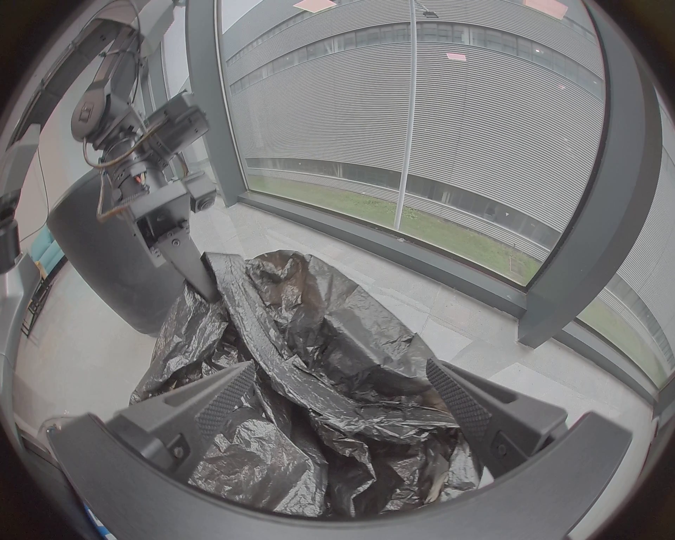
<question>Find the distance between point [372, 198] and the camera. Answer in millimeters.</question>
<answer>571 millimeters.</answer>
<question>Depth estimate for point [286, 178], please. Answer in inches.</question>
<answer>29.2 inches.</answer>
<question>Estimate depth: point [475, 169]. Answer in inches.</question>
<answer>13.1 inches.</answer>
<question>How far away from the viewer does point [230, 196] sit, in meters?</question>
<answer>0.921 meters.</answer>
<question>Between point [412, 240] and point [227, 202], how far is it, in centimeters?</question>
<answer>100.4 centimeters.</answer>
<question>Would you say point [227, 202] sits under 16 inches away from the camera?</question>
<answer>Nope.</answer>
